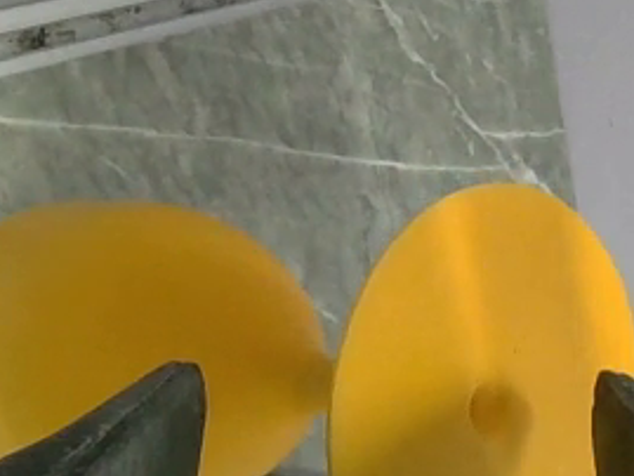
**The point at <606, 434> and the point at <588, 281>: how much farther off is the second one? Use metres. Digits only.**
0.025

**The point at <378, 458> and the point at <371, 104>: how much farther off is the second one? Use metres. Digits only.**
0.353

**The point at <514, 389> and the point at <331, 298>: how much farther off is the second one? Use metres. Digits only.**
0.328

